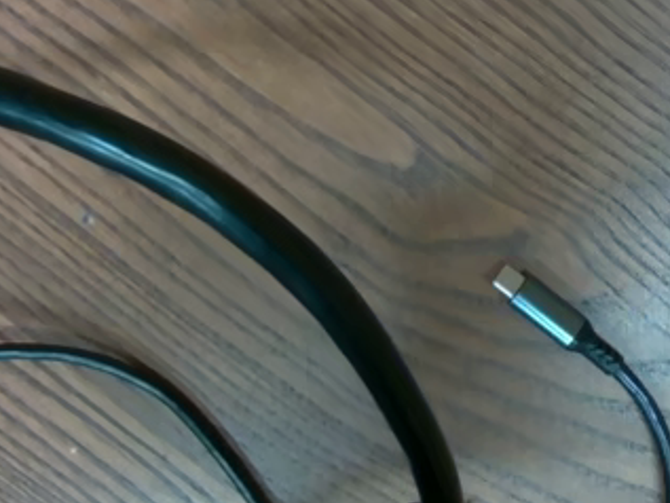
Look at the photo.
The estimated depth of the surface at x=408, y=106 from the camera is 19.7 centimetres.
The surface at x=508, y=379 has a depth from the camera of 19.6 centimetres.
Checking the surface at x=535, y=398 against the surface at x=62, y=180, the one with less depth is the surface at x=535, y=398.
The actual distance between the surface at x=62, y=180 and the surface at x=508, y=379 is close to 14.8 centimetres.
From where the picture was taken, the surface at x=489, y=22 is about 18.9 centimetres away.
Along the camera's viewing axis, the surface at x=364, y=436 is 20.9 centimetres out.
The surface at x=664, y=453 is at a depth of 18.3 centimetres.
